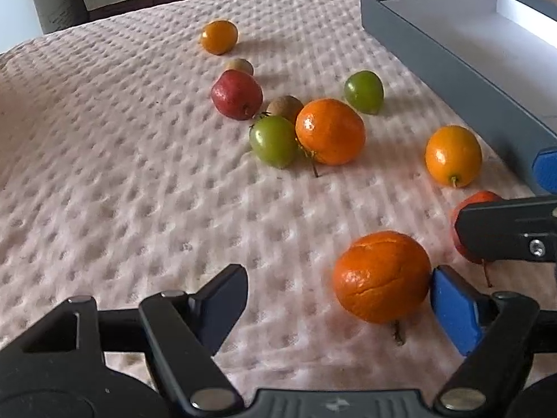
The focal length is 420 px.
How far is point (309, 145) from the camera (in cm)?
23.0
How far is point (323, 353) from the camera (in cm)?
15.7
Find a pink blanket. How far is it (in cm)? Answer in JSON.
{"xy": [75, 182], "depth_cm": 24.4}
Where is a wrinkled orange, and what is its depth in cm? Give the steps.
Position in the image: (381, 276)
Edge pixels: (349, 312), (418, 243)
Size in pixels = sqrt((418 - 349)**2 + (312 - 243)**2) = 98 px
Actual size ~ 3.6 cm
Depth = focal length * actual size / size in pixels = 420 * 3.6 / 98 = 15.4 cm
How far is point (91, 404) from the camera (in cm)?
5.1
